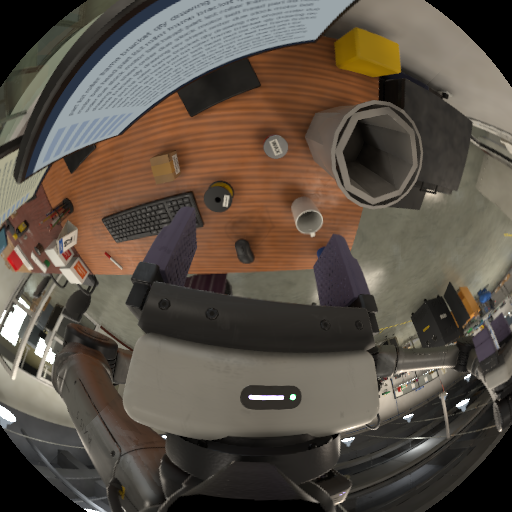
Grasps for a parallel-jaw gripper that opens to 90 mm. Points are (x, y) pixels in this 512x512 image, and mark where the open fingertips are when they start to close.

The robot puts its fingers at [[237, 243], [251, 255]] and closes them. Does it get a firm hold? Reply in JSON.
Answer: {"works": false, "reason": "too_narrow"}

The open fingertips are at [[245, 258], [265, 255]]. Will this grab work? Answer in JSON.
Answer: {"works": false, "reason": "finger_hits_object"}

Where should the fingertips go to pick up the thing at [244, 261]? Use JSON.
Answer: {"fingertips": [[234, 251], [255, 248]]}

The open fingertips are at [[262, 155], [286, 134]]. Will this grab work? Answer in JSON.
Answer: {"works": true}

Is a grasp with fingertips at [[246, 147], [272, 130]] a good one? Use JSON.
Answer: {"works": false, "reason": "slips"}

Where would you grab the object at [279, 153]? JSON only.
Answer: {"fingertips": [[261, 153], [288, 138]]}

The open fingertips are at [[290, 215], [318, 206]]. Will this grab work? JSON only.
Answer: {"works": true}

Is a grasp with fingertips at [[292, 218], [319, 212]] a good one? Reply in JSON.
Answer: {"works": false, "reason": "blocked"}

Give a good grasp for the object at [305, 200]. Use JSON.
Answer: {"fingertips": [[290, 213], [318, 206]]}

